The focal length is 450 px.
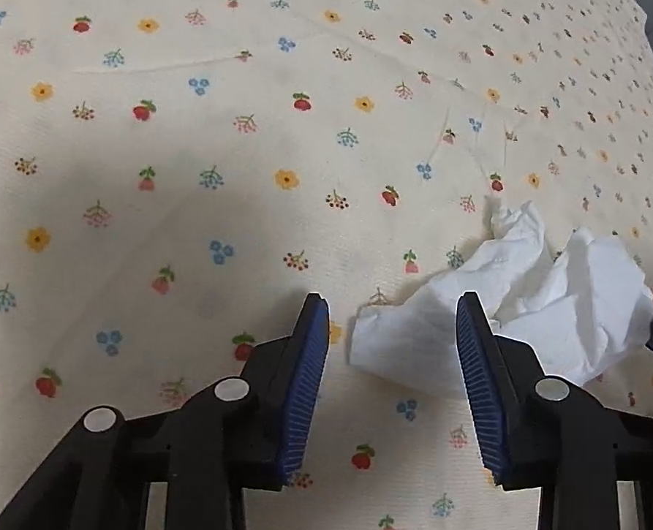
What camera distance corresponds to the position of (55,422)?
96 millimetres

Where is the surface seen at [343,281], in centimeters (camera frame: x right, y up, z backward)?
(0.5, -0.5, -13.9)

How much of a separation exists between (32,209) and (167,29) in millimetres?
82

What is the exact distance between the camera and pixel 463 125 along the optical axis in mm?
182

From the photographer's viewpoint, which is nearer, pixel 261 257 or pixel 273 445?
pixel 273 445

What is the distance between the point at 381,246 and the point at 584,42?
0.275 m

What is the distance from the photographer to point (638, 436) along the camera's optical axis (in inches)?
2.59

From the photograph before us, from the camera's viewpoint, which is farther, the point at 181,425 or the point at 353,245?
the point at 353,245

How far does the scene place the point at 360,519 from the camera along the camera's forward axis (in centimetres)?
11.7

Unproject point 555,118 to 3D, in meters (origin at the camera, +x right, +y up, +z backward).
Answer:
(0.126, 0.078, -0.215)

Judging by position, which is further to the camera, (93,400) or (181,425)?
(93,400)

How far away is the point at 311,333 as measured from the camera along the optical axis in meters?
0.107

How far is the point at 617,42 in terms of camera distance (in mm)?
313

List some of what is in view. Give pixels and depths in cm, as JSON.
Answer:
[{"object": "flowered tablecloth", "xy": [170, 90], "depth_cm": 13.6}, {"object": "crumpled white tissue", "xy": [536, 302], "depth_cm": 13.7}]

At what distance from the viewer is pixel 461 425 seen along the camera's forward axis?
13.8cm

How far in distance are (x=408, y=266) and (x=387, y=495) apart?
0.076 m

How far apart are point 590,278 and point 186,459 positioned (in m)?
0.132

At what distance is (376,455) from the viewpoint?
4.95 inches
